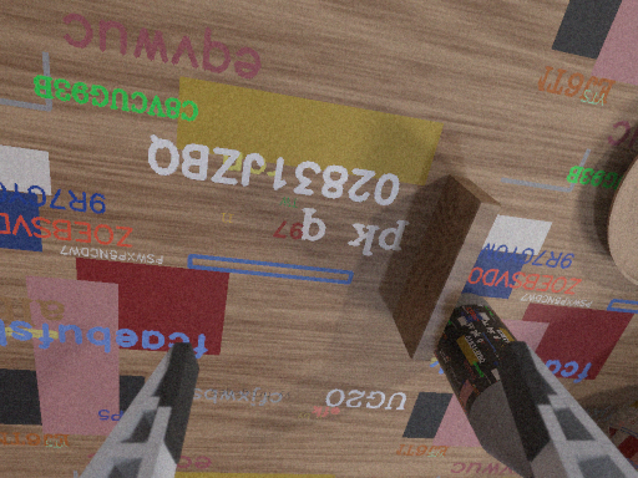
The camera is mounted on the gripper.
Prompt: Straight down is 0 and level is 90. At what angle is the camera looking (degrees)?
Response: 28

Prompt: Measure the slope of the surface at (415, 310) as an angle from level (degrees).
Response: 90

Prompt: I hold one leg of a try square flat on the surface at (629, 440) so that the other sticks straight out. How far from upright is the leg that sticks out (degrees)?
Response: 58

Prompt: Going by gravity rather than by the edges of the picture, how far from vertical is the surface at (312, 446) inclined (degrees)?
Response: 90

